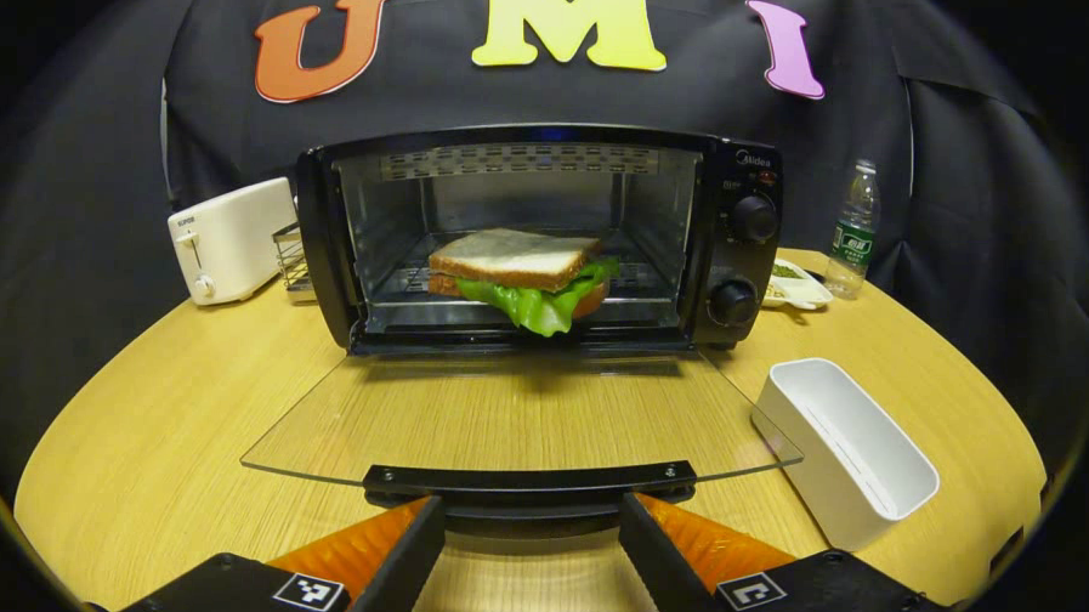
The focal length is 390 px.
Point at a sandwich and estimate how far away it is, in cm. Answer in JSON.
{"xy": [533, 275], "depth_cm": 23.7}
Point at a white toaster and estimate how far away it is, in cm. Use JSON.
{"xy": [220, 232], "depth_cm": 33.3}
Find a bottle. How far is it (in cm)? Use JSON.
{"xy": [846, 277], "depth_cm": 37.1}
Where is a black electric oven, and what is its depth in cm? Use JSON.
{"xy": [673, 196], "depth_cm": 25.0}
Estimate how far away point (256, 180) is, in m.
0.50
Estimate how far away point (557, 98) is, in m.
0.49
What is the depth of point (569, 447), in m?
0.22
